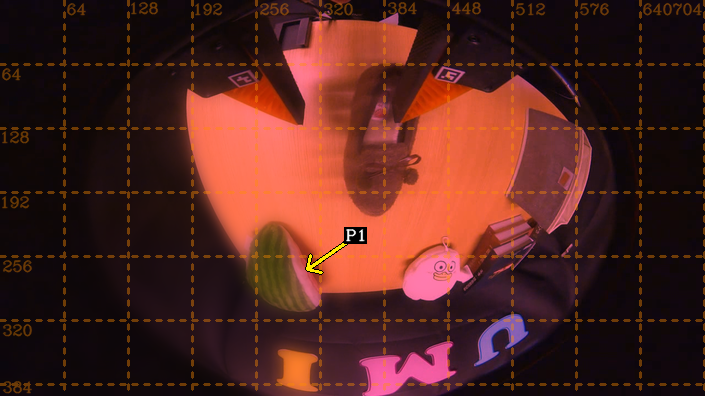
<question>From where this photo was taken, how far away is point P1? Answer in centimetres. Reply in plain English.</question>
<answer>I'd estimate 33cm.</answer>
